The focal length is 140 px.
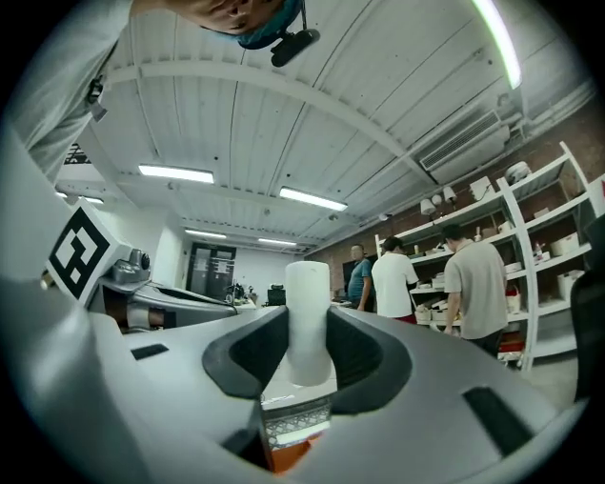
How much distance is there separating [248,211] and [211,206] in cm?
90.0

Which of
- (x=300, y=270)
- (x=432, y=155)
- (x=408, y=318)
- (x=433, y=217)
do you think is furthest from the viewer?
(x=433, y=217)

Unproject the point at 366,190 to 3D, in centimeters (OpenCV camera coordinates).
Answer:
(118.3, -96.4, 242.1)

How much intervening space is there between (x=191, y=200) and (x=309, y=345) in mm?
3774

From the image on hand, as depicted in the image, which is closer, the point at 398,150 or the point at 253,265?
the point at 398,150

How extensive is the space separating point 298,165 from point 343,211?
1.662 m

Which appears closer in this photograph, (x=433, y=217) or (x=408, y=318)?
(x=408, y=318)

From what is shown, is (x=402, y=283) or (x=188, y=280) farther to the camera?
(x=188, y=280)

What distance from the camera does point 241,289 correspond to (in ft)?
8.106

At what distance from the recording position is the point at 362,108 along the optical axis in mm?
1076

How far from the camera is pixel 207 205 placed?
2.962 metres

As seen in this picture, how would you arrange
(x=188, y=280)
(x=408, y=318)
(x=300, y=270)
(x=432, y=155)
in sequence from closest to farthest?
(x=300, y=270) → (x=408, y=318) → (x=432, y=155) → (x=188, y=280)

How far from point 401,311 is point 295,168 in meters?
2.229

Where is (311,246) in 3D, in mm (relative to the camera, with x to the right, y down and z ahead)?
(317, 159, 5273)

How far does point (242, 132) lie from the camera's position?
140.7 centimetres

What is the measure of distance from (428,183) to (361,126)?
5.641 feet

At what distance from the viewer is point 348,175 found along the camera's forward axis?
2.106 meters

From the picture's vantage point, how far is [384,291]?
1235mm

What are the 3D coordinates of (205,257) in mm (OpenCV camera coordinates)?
(-3560, 594, 4700)

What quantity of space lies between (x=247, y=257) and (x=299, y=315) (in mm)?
5470

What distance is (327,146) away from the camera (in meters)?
1.612

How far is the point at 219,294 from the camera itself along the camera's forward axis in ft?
15.306

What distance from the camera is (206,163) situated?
1809 mm
